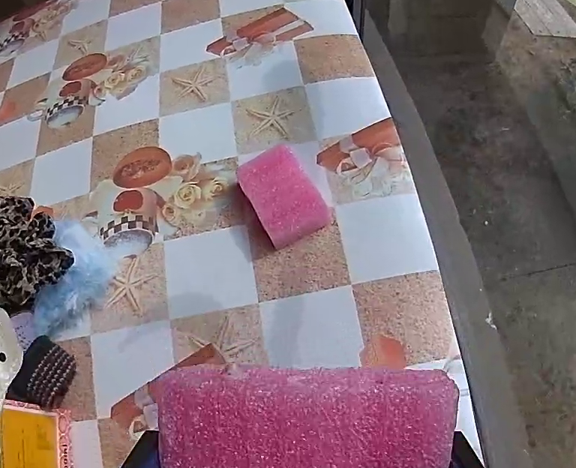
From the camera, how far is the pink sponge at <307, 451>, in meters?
That's 0.093 m.
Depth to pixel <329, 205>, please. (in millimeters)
Roughly 353 mm from the viewpoint.
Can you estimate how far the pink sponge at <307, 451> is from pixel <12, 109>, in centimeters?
My estimate is 51.2 cm.
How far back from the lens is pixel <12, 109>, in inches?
It's about 17.6 in away.
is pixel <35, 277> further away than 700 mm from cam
No
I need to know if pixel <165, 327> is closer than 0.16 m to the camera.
No
